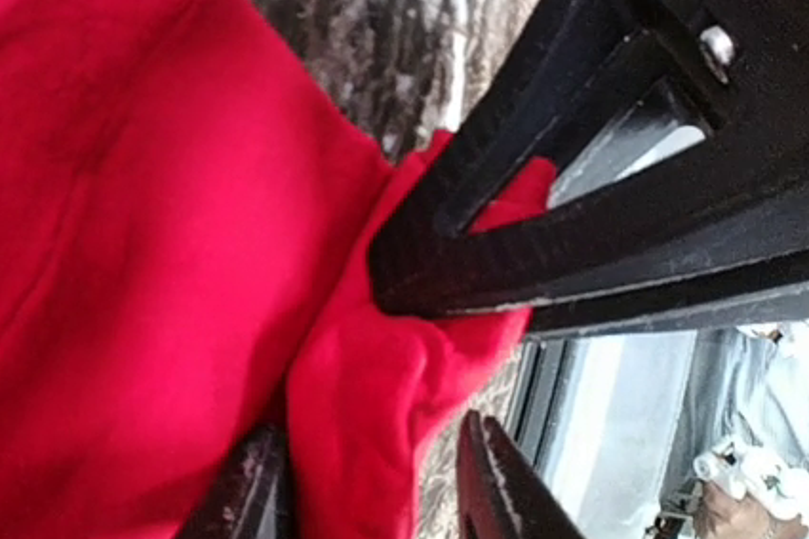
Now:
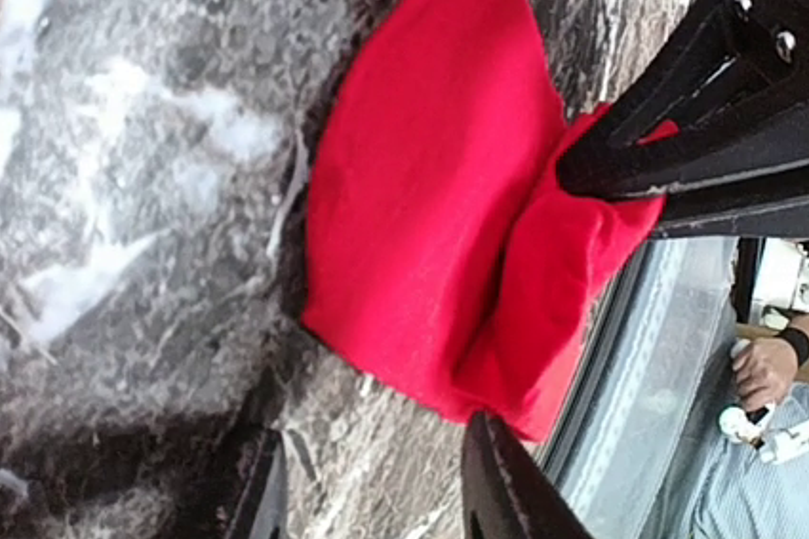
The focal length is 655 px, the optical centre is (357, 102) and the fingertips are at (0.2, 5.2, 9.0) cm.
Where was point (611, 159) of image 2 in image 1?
[435, 259]
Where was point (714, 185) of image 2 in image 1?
[605, 295]
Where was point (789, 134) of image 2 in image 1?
[726, 234]
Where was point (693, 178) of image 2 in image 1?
[567, 292]
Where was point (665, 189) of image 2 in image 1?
[524, 305]
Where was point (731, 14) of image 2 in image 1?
out of view
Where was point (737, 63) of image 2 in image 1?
[644, 44]
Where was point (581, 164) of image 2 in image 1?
[396, 260]
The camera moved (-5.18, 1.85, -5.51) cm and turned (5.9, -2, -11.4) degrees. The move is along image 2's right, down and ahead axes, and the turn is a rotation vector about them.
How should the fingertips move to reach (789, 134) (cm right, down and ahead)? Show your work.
Match in image 1: (726, 234)
Lens distortion: large, but it has little effect on this depth
Without the rotation = (726, 234) rotated by (-5.9, 2, 11.4) degrees = (727, 386)
Disparity in y = 386 − 134 = 252 px
Pixels from centre = 386 − 102 = 284 px
Depth = (focal length × move down − pixels from centre × move ahead) ÷ disparity = (655 × 1.85 − 284 × (-5.51)) ÷ 252 = (1211.75 − (-1564.84)) ÷ 252 = 2776.59 ÷ 252 = 11.0 cm
Right of the camera ≈ 8.5 cm
Down from the camera ≈ 0.6 cm
Offset = (right, down, depth) − fingertips = (8.5, 0.6, 11.0) − (0.2, 5.2, 9.0) = (8.3, -4.6, 2.0) cm
Would the fingertips close on that exact spot? no
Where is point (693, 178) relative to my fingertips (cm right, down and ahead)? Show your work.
Match in image 1: (567, 292)
Lens distortion: large, but it has little effect on this depth
Without the rotation = (567, 292) rotated by (-5.9, 2, 11.4) degrees = (550, 413)
Disparity in y = 413 − 178 = 235 px
Pixels from centre = 413 − 102 = 311 px
Depth = (focal length × move down − pixels from centre × move ahead) ÷ disparity = (655 × 1.85 − 311 × (-5.51)) ÷ 235 = (1211.75 − (-1713.61)) ÷ 235 = 2925.36 ÷ 235 = 12.4 cm
Right of the camera ≈ 7.0 cm
Down from the camera ≈ 1.6 cm
Offset = (right, down, depth) − fingertips = (7.0, 1.6, 12.4) − (0.2, 5.2, 9.0) = (6.8, -3.6, 3.4) cm
Would the fingertips close on that exact spot? no
